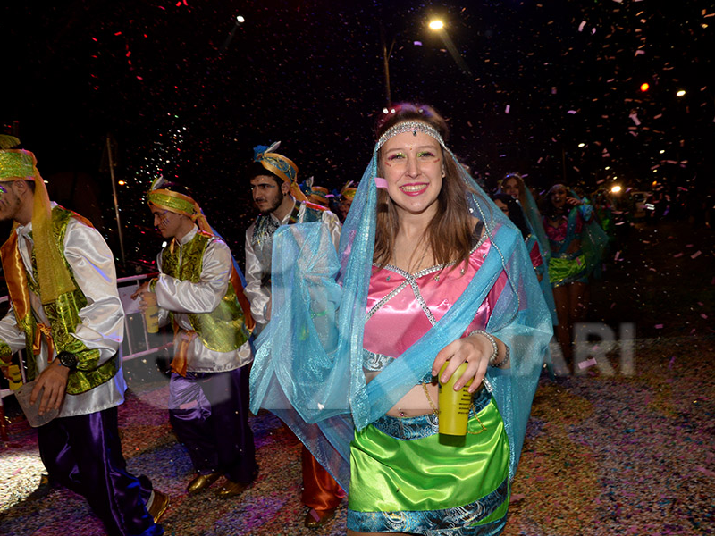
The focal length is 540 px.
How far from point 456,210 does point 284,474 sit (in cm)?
291

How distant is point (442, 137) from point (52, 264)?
2034 mm

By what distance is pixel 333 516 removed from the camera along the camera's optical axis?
3.49 m

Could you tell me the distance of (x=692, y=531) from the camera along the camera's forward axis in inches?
114

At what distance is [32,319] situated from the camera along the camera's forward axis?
2.87 meters

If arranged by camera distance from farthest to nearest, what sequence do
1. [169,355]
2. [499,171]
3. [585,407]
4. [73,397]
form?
[499,171]
[169,355]
[585,407]
[73,397]

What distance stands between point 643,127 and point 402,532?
30.7 metres

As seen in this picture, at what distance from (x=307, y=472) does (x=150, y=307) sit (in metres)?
1.55

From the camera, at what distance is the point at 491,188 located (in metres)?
8.23

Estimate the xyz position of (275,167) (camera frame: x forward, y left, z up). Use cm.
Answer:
(433, 66, 81)

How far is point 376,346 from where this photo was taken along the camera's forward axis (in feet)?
6.37

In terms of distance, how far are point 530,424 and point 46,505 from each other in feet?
12.9

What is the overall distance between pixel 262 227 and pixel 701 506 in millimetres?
3508

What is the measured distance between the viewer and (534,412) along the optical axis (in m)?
5.02

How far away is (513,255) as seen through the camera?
193cm

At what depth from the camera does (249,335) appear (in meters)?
4.19

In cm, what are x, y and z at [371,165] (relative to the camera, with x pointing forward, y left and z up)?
(214, -6, 41)

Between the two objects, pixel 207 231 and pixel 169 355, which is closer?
pixel 207 231

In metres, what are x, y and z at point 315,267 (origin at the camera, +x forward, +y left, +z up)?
(1.98, 0.15, 0.00)

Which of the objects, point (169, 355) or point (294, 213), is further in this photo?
point (169, 355)

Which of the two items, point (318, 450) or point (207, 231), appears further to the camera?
point (207, 231)

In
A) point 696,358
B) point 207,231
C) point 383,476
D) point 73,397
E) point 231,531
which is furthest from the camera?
point 696,358

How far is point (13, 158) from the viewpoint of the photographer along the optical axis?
109 inches
